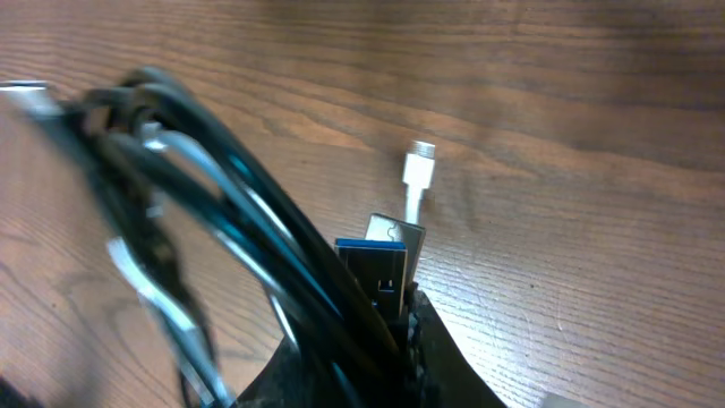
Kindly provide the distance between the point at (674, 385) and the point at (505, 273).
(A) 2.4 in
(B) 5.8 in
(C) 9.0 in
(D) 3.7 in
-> (D)
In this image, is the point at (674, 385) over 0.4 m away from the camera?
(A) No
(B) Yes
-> (A)
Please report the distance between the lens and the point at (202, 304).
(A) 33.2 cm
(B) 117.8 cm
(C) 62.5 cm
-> (A)
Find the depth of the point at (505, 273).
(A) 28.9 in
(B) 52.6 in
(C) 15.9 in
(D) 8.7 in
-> (D)
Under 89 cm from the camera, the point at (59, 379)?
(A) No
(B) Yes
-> (B)
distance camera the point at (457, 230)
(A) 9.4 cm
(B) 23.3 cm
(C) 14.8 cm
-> (B)
